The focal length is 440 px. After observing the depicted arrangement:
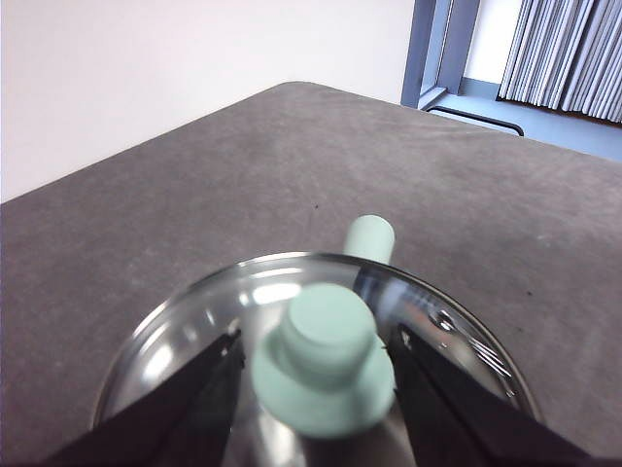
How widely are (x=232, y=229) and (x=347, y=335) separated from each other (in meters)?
0.367

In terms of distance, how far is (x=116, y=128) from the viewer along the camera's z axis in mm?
596

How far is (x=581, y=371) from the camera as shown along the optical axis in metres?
0.358

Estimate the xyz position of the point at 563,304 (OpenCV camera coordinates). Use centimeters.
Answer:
(23.1, 6.6, 41.9)

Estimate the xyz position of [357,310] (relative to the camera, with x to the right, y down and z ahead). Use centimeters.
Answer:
(1.3, 2.5, 14.5)

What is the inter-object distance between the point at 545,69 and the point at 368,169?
2951 millimetres

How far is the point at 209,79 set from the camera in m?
0.709

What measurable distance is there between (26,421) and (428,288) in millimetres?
286

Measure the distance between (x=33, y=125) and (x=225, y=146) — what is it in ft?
0.777

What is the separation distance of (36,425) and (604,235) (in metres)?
0.578

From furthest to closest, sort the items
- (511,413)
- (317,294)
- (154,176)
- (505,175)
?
(505,175), (154,176), (317,294), (511,413)

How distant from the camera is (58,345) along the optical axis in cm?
35.0

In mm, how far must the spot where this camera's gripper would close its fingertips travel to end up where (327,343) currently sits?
11

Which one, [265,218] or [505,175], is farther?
[505,175]

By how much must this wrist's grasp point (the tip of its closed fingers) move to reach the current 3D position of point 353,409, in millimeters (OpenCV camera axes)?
(10, 26, 17)

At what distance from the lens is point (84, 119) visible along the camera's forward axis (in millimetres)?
553

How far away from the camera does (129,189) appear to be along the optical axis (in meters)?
0.539

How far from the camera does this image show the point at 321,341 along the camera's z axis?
134mm

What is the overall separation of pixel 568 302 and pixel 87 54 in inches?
23.25

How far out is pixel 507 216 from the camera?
0.536m

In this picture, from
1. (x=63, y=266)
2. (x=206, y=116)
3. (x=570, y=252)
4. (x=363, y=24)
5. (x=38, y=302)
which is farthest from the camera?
(x=363, y=24)

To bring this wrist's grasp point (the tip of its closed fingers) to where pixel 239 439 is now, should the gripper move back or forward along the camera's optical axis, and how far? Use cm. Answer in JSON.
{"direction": "forward", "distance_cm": 5.2}

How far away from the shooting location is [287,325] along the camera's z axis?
14.1cm

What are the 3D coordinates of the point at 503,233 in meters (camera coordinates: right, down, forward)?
(0.212, 0.000, 0.505)

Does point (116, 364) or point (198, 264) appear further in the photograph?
point (198, 264)

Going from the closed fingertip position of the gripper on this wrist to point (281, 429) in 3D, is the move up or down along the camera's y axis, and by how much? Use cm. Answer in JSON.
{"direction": "down", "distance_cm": 4.4}

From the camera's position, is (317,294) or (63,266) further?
(63,266)
